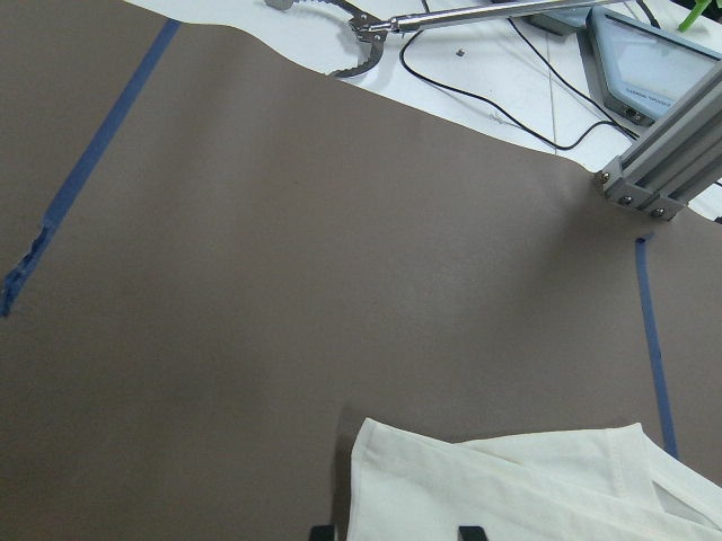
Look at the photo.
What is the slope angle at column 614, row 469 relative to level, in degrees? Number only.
0

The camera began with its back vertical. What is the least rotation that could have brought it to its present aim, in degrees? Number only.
55

